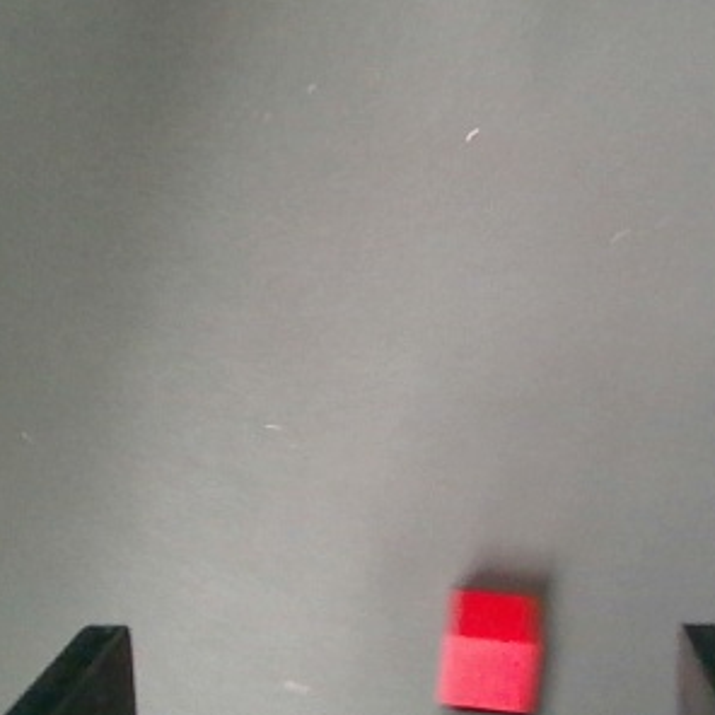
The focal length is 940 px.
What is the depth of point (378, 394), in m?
0.391
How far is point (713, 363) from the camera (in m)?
0.385
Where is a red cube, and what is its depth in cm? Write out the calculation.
Position in the image: (493, 646)
Edges: (486, 708), (497, 593)
Size in pixels = √((497 - 486)² + (708 - 593)²) = 116 px
Real size ≈ 4.7 cm
Distance from the camera = focal length × real size / size in pixels = 940 × 4.7 / 116 = 38.1 cm
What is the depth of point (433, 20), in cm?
35.1
